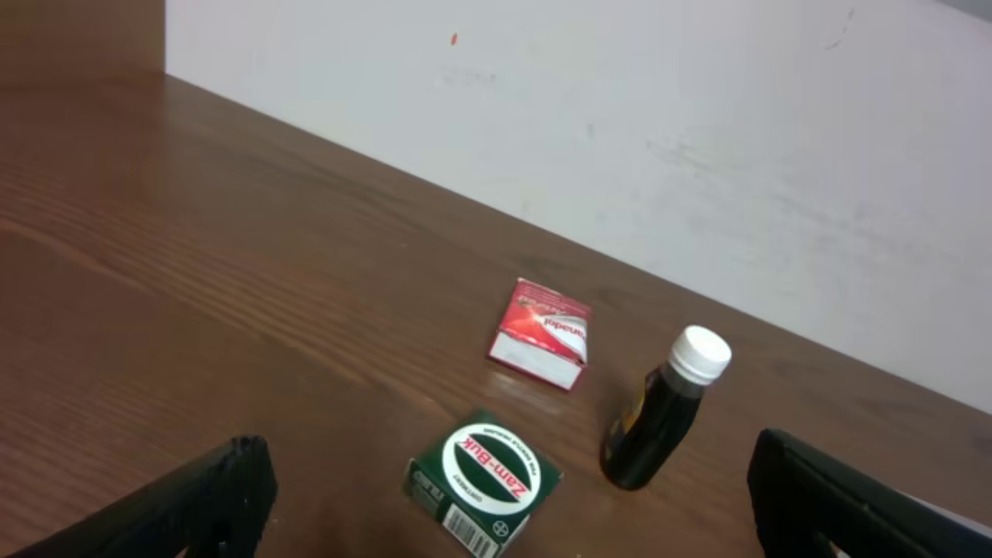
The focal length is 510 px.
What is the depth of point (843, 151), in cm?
49.9
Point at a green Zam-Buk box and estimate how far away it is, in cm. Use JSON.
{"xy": [481, 479], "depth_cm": 25.8}
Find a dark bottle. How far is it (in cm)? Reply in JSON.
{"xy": [645, 434], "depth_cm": 30.1}
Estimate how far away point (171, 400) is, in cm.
26.8
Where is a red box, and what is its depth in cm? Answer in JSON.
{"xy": [538, 343], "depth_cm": 36.6}
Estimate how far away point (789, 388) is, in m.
0.497
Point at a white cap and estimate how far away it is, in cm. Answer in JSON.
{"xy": [701, 351], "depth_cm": 27.7}
